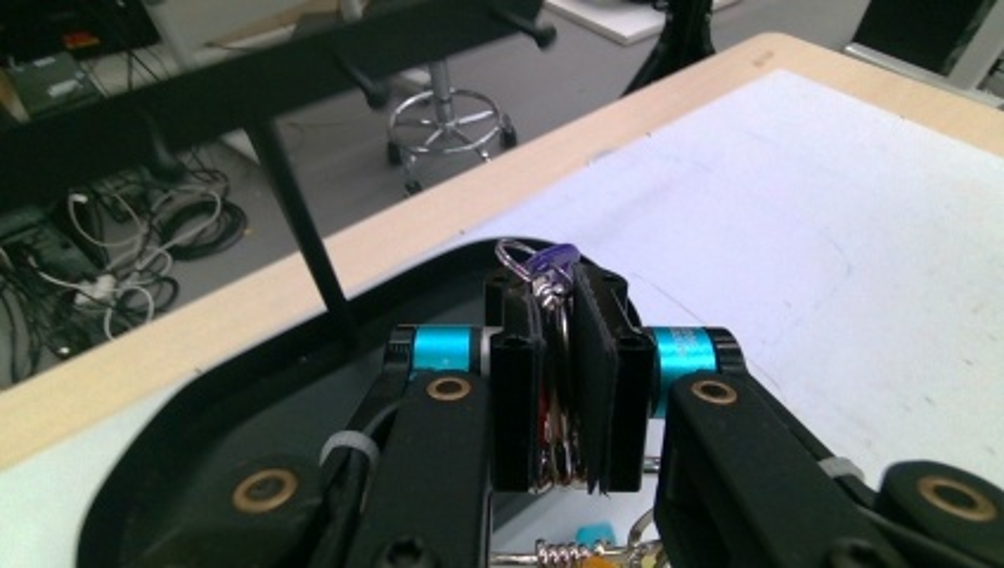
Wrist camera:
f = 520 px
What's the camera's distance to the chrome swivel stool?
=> 143.8 centimeters
